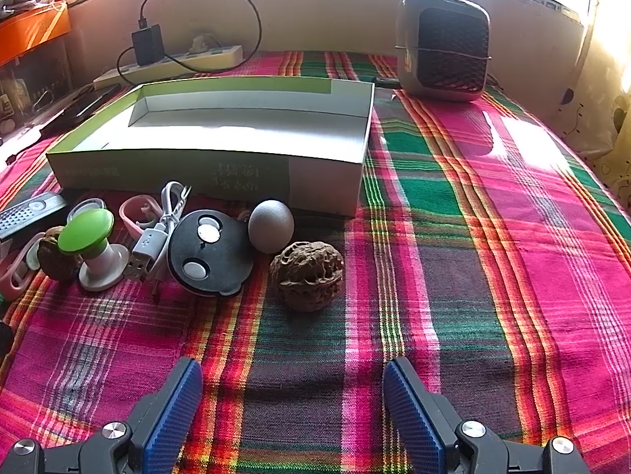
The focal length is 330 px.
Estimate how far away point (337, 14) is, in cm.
44.1
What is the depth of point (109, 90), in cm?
39.7
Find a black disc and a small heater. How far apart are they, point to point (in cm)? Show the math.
Black disc: pixel (209, 254), depth ~ 14.7 cm
Small heater: pixel (443, 33), depth ~ 25.9 cm
Offset across the image ~ 32.5 cm
Depth offset = 25.9 - 14.7 = 11.2 cm
Straight-line distance = sqrt(offset across the image**2 + depth offset**2) = sqrt(32.5**2 + 11.2**2) = 34.4 cm
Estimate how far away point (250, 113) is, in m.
0.282
